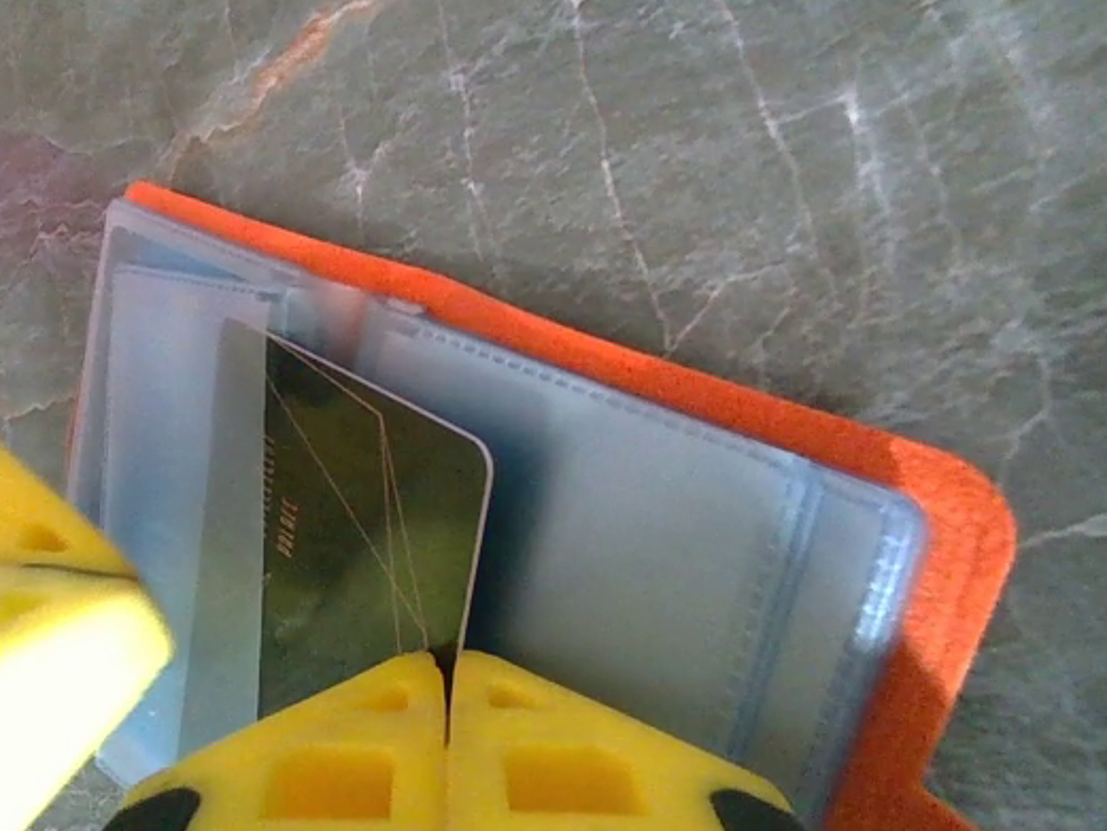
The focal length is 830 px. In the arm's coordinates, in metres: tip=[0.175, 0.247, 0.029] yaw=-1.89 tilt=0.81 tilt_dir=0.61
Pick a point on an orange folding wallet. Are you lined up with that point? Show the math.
Orange folding wallet: pixel (938, 543)
Where the gripper would land if lowered straight down: (534, 663)
Offset right in the picture: about 0.045 m
Offset up in the picture: about 0.021 m
Picture right, in the arm's axes = (cos(yaw), sin(yaw)) = (cos(-1.89), sin(-1.89)) = (-0.314, -0.949)
Picture up, in the arm's axes = (-sin(yaw), cos(yaw)) = (0.949, -0.314)
Move = offset right * picture right + offset up * picture up = 0.045 * (-0.314, -0.949) + 0.021 * (0.949, -0.314) = (0.006, -0.049) m
New position = tip + move = (0.175, 0.247) + (0.006, -0.049) = (0.181, 0.198) m
Distance to move = sqrt(0.006^2 + (-0.049)^2) = 0.049 m
Lined up (within 0.02 m)? 0.049 >= 0.02, so no
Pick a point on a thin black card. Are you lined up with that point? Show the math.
Thin black card: pixel (370, 521)
Where the gripper would land if lowered straight down: (534, 663)
Offset right in the picture: about -0.015 m
Offset up in the picture: about 0.018 m
Picture right, in the arm's axes = (cos(yaw), sin(yaw)) = (cos(-1.89), sin(-1.89)) = (-0.314, -0.949)
Picture up, in the arm's axes = (-sin(yaw), cos(yaw)) = (0.949, -0.314)
Move = offset right * picture right + offset up * picture up = -0.015 * (-0.314, -0.949) + 0.018 * (0.949, -0.314) = (0.022, 0.009) m
New position = tip + move = (0.175, 0.247) + (0.022, 0.009) = (0.197, 0.256) m
Distance to move = sqrt(0.022^2 + 0.009^2) = 0.024 m
Lined up (within 0.02 m)? 0.024 >= 0.02, so no
